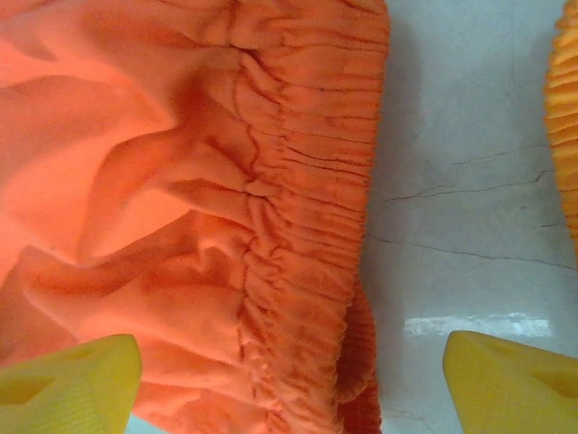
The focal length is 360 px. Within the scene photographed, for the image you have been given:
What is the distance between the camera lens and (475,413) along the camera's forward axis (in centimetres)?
7.9

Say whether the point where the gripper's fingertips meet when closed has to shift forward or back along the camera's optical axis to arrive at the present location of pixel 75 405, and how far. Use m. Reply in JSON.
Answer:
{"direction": "back", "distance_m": 0.025}

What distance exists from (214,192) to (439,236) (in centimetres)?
8.3

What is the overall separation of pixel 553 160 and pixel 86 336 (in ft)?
0.651

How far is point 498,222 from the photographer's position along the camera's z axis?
117 mm

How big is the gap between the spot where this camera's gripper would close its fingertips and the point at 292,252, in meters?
0.032

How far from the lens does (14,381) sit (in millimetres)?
71

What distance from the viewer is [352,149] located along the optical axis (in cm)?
10.7

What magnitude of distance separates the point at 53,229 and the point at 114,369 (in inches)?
4.58

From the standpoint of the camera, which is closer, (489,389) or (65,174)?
(489,389)

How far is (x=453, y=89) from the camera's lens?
0.370 ft

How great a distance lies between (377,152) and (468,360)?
0.076m

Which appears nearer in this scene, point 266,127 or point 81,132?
point 266,127

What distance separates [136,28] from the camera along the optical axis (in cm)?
12.4

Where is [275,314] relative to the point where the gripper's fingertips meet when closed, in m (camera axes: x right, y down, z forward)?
(-0.004, -0.003, 0.027)

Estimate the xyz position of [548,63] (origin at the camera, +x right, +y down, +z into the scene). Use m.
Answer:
(0.074, -0.043, 0.098)

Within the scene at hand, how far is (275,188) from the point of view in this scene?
4.60 inches

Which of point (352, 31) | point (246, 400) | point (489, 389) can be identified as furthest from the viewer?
point (246, 400)

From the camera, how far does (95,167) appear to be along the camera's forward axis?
15.2 cm

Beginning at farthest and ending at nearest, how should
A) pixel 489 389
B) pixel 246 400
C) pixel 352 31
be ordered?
pixel 246 400, pixel 352 31, pixel 489 389

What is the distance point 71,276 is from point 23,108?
0.081m

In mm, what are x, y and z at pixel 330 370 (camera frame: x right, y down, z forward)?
(15, 49, 115)

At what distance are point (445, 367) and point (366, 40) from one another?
3.71 inches

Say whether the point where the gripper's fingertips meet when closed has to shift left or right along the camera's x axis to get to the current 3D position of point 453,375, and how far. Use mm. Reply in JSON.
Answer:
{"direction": "right", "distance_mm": 41}

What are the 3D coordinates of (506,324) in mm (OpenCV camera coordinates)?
(79, 38, 125)

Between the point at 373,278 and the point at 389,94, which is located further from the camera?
the point at 373,278

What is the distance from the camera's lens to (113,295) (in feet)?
0.504
